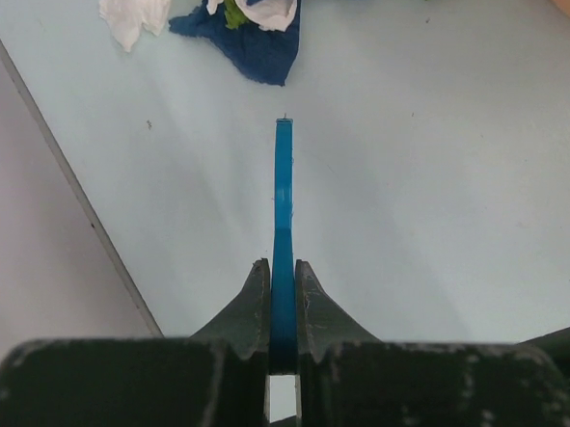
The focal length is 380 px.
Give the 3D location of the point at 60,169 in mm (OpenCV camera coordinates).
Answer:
(-256, -51, 429)

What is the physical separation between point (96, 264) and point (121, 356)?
436mm

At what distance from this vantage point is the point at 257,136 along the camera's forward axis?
1.106 ft

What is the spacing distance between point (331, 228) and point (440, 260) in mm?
97

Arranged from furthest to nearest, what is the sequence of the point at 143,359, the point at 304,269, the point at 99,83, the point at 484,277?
the point at 99,83
the point at 484,277
the point at 304,269
the point at 143,359

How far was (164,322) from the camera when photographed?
0.40 m

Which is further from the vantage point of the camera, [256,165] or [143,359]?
[256,165]

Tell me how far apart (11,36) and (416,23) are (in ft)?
1.28

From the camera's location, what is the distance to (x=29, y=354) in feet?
0.12

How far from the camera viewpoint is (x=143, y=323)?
0.44 m

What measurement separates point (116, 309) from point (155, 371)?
436 mm

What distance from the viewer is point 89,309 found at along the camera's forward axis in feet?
1.31

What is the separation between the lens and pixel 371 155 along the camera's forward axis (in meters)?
0.32

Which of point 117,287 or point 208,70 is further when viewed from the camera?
point 117,287

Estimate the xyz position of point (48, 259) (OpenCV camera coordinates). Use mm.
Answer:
(-240, 47, 383)

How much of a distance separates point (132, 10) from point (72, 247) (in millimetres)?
250

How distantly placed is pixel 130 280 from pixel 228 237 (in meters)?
0.13

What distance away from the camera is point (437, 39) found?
11.38 inches

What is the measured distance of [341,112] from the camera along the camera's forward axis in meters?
0.32

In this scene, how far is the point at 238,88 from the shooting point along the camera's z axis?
33.3cm

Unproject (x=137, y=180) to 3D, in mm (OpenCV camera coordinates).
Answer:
(-146, -33, 374)

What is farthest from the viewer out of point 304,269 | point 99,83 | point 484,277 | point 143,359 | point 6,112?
point 6,112
